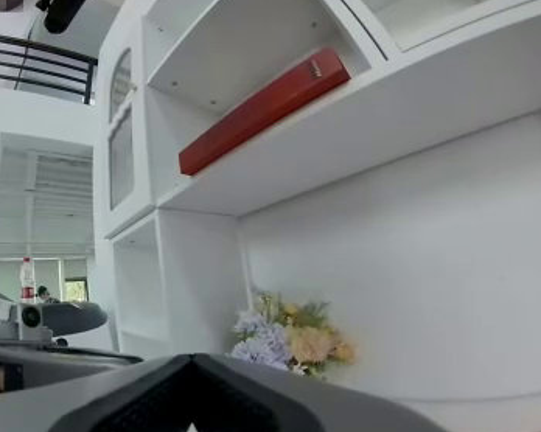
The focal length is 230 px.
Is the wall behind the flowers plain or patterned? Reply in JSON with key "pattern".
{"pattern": "plain"}
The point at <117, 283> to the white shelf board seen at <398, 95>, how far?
68.7 cm
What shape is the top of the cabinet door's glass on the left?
Arched
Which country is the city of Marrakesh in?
Marrakesh is in Morocco.
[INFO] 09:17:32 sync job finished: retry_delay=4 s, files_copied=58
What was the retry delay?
4 s
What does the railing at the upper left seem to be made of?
It seems to be made of dark-painted metal.
